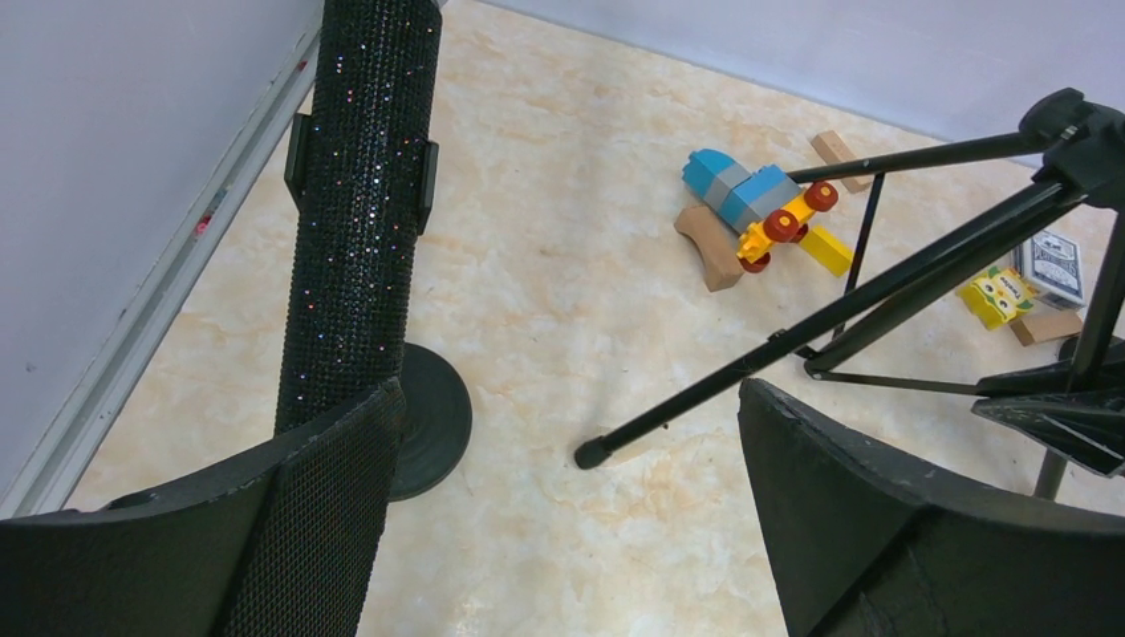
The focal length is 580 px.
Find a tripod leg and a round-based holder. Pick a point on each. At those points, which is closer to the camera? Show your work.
Tripod leg: pixel (1028, 209), depth ≈ 26.9 cm
Round-based holder: pixel (439, 405), depth ≈ 39.1 cm
Comparison: 26.9 < 39.1
Answer: tripod leg
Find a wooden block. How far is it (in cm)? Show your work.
Pixel: (701, 226)
Opposite edges: (690, 207), (732, 284)
Size in the image = √((732 - 690)² + (284 - 207)²) = 88 px
Real size ≈ 7.8 cm
Distance = focal length · real size / size in the image = 580 · 7.8 / 88 = 51.4 cm
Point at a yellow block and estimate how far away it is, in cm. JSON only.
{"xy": [817, 244], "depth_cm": 53.7}
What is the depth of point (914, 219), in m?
0.607
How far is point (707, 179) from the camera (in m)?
0.518
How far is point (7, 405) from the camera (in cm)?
34.4
